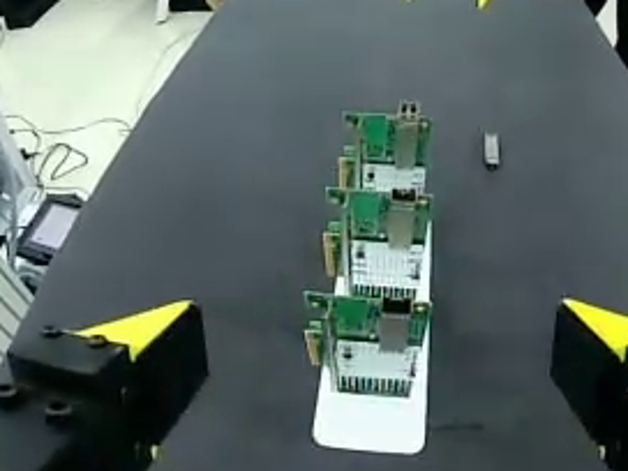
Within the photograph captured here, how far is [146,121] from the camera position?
0.60m

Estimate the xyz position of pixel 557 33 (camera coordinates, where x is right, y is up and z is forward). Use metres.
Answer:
(0.383, 0.313, 0.654)

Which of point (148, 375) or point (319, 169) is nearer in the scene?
point (148, 375)

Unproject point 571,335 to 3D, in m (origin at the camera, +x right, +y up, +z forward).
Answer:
(0.058, -0.026, 0.101)

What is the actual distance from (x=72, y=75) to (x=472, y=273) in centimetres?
241.8

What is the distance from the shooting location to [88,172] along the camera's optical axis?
1.72 m

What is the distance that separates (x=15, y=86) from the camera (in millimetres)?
2213

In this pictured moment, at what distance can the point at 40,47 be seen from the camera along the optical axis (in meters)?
2.47

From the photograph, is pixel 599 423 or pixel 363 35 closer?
pixel 599 423

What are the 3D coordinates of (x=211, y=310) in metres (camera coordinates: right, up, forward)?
(-0.090, -0.067, 0.419)

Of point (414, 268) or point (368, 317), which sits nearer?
point (368, 317)

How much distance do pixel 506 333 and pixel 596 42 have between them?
21.28 inches

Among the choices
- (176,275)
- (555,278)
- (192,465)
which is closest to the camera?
(192,465)

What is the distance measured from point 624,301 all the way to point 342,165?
275mm

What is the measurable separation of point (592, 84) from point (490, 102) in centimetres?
16.3

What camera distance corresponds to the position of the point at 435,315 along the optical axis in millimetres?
393

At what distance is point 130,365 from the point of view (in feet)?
0.26

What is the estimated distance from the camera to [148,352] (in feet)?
0.28

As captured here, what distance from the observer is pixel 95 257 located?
465 mm

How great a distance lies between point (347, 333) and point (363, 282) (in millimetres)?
92

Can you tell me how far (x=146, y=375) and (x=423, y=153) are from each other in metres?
0.30

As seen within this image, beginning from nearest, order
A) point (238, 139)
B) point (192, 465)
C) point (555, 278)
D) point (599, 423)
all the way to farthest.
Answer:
1. point (599, 423)
2. point (192, 465)
3. point (555, 278)
4. point (238, 139)

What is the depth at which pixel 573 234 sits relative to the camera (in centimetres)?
42.2
